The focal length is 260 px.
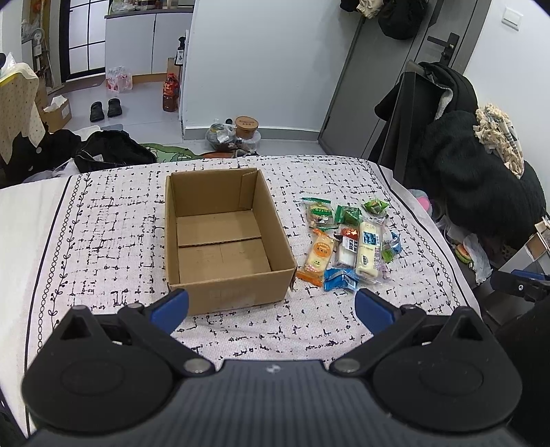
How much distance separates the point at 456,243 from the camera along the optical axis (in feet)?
1.896

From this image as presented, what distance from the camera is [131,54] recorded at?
5.542 feet

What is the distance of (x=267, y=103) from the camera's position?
1.434 m

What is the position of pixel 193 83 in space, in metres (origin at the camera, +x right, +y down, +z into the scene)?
(-0.442, -0.812, 1.204)

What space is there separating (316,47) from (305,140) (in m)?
0.668

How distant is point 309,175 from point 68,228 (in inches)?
21.14

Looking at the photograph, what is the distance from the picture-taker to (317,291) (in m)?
0.400

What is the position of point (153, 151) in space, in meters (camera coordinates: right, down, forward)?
(-0.669, -0.441, 1.284)

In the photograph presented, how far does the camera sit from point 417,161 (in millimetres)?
576

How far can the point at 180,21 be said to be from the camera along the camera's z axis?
63.85 inches

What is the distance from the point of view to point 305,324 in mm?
357

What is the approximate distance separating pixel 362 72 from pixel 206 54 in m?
0.875

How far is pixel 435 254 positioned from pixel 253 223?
1.327 feet

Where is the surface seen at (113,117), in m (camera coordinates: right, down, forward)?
(-1.154, -0.820, 1.466)

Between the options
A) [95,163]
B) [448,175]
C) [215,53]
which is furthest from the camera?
[215,53]

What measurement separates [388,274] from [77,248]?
574 mm

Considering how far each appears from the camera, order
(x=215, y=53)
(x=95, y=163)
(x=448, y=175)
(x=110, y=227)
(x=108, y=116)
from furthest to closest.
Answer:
(x=108, y=116) > (x=215, y=53) > (x=95, y=163) > (x=448, y=175) > (x=110, y=227)

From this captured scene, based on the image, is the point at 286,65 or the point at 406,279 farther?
the point at 286,65

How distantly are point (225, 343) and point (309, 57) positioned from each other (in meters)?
1.513

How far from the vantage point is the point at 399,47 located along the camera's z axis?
0.918 m

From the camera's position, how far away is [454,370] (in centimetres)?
4.7

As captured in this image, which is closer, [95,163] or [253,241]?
[253,241]
